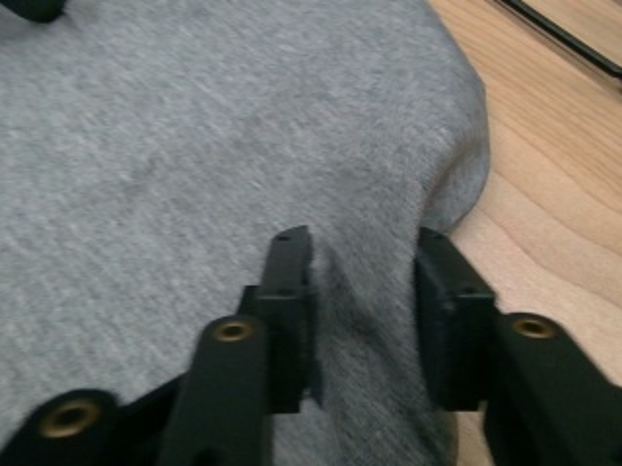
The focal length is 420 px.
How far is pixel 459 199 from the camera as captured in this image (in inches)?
4.02

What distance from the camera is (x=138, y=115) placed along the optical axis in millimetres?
121

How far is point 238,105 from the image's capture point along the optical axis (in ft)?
0.390

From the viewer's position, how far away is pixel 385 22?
12.6 cm

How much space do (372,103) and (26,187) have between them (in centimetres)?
9.2

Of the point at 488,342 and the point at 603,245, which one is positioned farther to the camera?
the point at 603,245

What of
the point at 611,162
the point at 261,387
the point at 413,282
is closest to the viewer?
the point at 261,387

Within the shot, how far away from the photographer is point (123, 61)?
135 millimetres

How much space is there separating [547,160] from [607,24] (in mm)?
61

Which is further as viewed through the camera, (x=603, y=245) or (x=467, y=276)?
(x=603, y=245)

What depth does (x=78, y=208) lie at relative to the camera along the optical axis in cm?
10.6

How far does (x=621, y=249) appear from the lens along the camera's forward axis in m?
0.111

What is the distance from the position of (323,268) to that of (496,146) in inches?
2.91

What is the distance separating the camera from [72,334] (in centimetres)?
9.3

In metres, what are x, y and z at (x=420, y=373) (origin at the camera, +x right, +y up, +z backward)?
(0.020, -0.026, -0.076)

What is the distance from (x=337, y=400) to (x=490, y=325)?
1.27 inches

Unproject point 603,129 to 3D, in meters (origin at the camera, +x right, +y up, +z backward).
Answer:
(0.089, 0.032, -0.126)
